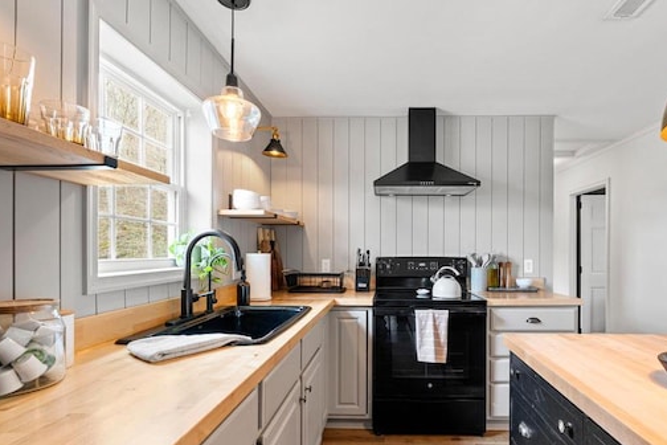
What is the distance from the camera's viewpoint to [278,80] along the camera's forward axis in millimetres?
2724

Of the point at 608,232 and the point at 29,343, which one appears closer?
the point at 29,343

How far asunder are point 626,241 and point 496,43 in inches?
125

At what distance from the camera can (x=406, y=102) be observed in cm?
302

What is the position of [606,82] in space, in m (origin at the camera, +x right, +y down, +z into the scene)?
(1.89, -0.96, 2.54)

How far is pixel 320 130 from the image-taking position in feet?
11.2

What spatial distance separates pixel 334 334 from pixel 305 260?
3.00 ft

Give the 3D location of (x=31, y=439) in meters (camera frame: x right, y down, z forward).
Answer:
(-0.53, 0.38, 0.71)

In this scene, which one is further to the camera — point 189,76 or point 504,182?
point 504,182

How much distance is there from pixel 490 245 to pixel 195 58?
2514 mm

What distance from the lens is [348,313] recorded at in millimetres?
2566

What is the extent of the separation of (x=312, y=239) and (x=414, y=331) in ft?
4.16

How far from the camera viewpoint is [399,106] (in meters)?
3.10

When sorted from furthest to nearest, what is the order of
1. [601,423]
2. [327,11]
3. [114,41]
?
1. [327,11]
2. [114,41]
3. [601,423]

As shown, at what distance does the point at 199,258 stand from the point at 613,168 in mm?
4574

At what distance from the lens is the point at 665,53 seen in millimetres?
2129

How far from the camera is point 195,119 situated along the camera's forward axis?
2275 millimetres

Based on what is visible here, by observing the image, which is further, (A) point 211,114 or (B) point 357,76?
(B) point 357,76

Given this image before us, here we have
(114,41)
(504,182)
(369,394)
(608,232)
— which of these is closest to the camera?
(114,41)

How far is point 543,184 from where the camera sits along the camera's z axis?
3.13m

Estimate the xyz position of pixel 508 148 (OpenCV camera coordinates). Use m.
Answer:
(1.50, -0.62, 3.19)

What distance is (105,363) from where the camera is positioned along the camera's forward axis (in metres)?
1.17

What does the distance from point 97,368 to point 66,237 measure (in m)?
0.44
